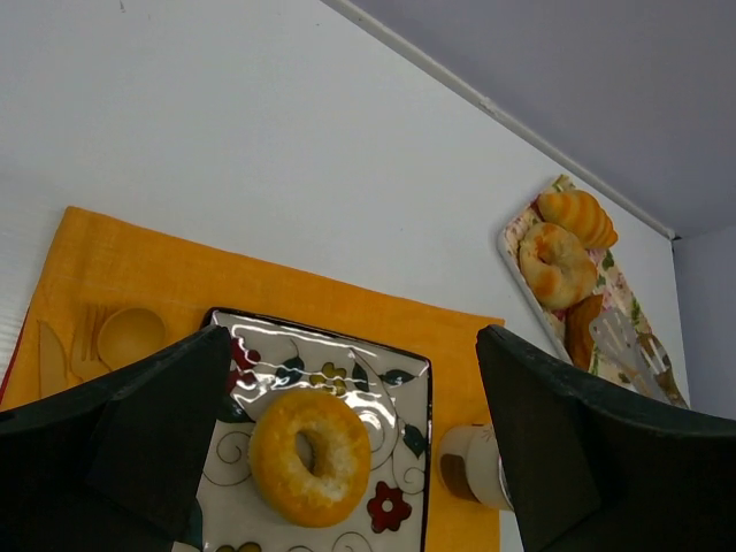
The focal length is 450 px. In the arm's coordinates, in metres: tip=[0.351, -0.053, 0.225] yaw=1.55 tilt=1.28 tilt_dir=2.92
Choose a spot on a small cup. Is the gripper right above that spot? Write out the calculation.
Small cup: pixel (472, 468)
Where the gripper would land: (198, 385)
Gap right in the picture ≈ 0.220 m
Gap up in the picture ≈ -0.060 m
Picture right, in the arm's axes = (cos(yaw), sin(yaw)) = (cos(1.55), sin(1.55)) = (0.021, 1.000)
Picture up, in the arm's axes = (-sin(yaw), cos(yaw)) = (-1.000, 0.021)
Move = gap right * picture right + gap up * picture up = 0.220 * (0.021, 1.000) + (-0.060) * (-1.000, 0.021) = (0.065, 0.219) m
Target = tip + move = (0.351, -0.053) + (0.065, 0.219) = (0.416, 0.166) m
Distance to move = sqrt(0.065^2 + 0.219^2) = 0.228 m
Lined up (within 0.02 m)? 0.228 >= 0.02, so no
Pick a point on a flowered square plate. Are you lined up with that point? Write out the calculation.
Flowered square plate: pixel (280, 355)
Where the gripper would land: (198, 385)
Gap right in the picture ≈ 0.055 m
Gap up in the picture ≈ 0.025 m
Picture right, in the arm's axes = (cos(yaw), sin(yaw)) = (cos(1.55), sin(1.55)) = (0.021, 1.000)
Picture up, in the arm's axes = (-sin(yaw), cos(yaw)) = (-1.000, 0.021)
Move = gap right * picture right + gap up * picture up = 0.055 * (0.021, 1.000) + 0.025 * (-1.000, 0.021) = (-0.024, 0.056) m
Target = tip + move = (0.351, -0.053) + (-0.024, 0.056) = (0.327, 0.003) m
Distance to move = sqrt((-0.024)^2 + 0.056^2) = 0.061 m
Lined up (within 0.02 m)? 0.061 >= 0.02, so no
